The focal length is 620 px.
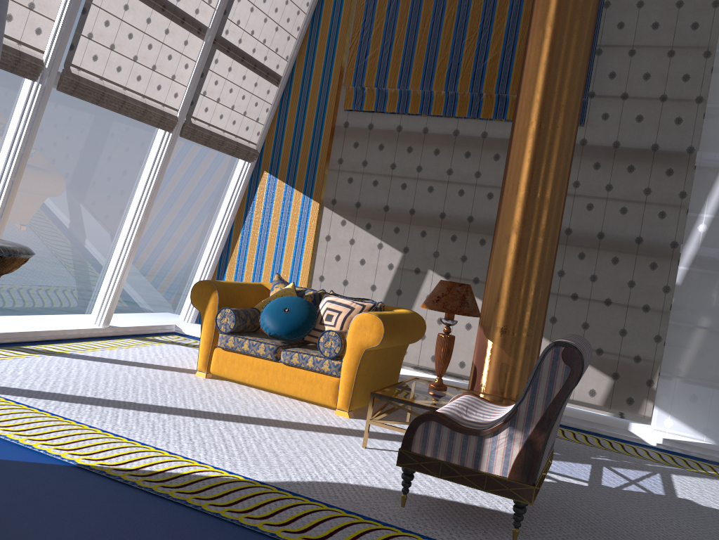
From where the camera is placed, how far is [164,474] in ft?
10.0

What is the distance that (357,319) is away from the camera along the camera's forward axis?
471 cm

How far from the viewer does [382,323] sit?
4.64 metres

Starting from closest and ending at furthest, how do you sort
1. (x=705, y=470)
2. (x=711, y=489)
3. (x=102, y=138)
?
(x=711, y=489) < (x=705, y=470) < (x=102, y=138)

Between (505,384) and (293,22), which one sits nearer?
(505,384)

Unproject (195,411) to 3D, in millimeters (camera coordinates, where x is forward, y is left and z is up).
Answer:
(4230, 1204, -916)

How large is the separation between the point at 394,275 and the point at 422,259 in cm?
36

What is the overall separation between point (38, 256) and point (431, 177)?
24.5 meters

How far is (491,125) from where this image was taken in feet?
21.6

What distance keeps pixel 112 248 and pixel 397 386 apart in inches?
896

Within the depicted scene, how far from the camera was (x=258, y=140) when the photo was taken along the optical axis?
750 centimetres

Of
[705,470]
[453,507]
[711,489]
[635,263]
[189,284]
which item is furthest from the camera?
[189,284]

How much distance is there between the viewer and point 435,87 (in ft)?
21.9

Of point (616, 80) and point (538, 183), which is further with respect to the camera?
point (616, 80)

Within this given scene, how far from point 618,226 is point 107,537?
524 cm

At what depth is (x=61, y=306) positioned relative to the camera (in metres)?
27.6

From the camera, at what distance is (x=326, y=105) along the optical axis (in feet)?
23.9

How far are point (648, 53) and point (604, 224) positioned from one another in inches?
66.6

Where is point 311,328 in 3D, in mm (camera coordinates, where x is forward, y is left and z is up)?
(5095, 503, -420)

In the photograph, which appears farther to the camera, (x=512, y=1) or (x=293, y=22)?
(x=293, y=22)

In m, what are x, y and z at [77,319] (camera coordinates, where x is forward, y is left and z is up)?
(12.50, 5.93, -0.86)

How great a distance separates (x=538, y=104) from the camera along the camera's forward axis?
4.63 metres

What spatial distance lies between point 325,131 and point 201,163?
25414mm
